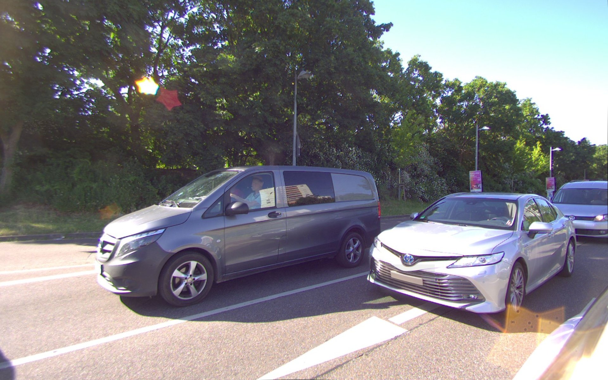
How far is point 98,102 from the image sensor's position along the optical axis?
1120 cm

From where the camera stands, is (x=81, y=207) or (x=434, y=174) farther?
(x=434, y=174)

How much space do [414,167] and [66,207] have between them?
77.5ft

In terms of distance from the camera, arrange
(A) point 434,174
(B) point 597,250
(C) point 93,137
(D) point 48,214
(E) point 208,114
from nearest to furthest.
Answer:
(B) point 597,250 < (D) point 48,214 < (E) point 208,114 < (C) point 93,137 < (A) point 434,174

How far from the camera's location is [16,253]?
6.89 meters

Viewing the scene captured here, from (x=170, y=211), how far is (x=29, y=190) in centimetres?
1084

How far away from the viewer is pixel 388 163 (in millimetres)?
24610

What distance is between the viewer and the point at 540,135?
4920 cm

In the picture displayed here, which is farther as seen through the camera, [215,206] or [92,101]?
[92,101]

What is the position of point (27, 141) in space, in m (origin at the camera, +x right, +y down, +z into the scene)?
(-12.26, -1.94, 14.14)

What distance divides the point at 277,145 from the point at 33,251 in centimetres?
991

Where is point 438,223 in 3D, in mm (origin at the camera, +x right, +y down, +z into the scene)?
(2058, 524, 4667)

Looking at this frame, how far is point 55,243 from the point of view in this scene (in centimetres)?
807

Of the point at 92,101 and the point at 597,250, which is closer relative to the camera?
the point at 597,250

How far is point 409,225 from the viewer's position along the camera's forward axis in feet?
15.5

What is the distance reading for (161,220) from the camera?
3955 millimetres

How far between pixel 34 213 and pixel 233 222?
10151mm

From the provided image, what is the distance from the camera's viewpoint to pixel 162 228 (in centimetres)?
390

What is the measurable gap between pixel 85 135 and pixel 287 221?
1431cm

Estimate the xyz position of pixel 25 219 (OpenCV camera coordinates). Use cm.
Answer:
(-888, 103, 1018)

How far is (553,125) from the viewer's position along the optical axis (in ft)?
154

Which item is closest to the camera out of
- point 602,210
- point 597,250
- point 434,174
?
point 597,250

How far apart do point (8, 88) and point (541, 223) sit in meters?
13.3
